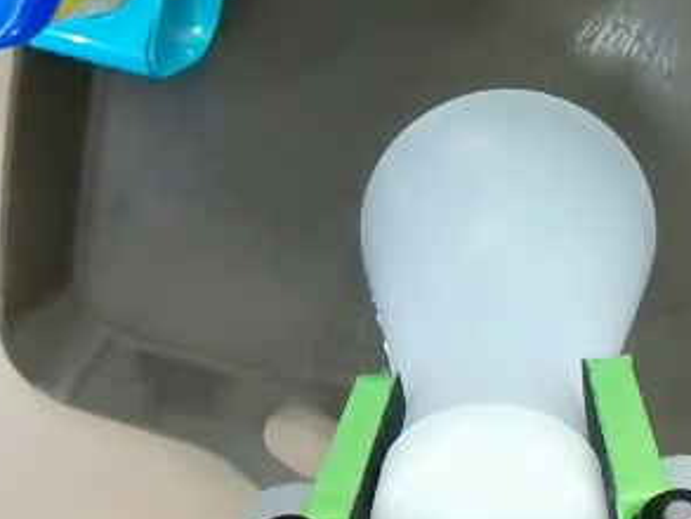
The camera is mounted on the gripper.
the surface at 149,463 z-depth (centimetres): 34.9
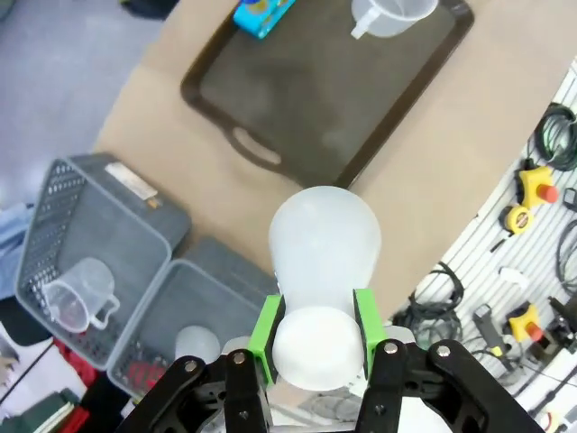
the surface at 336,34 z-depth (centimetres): 42.2
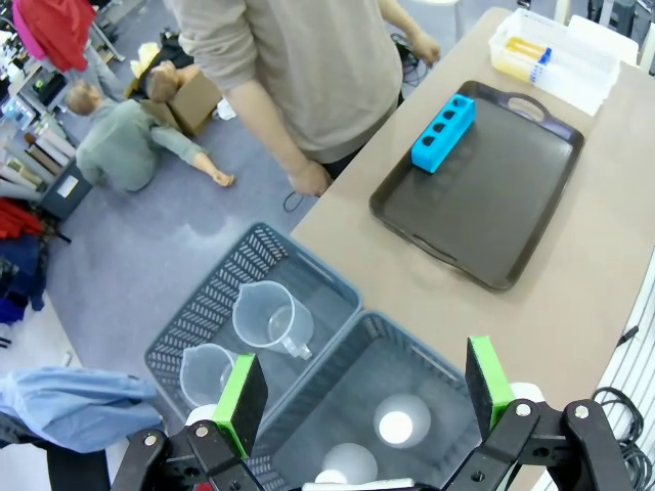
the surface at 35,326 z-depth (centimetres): 198.8
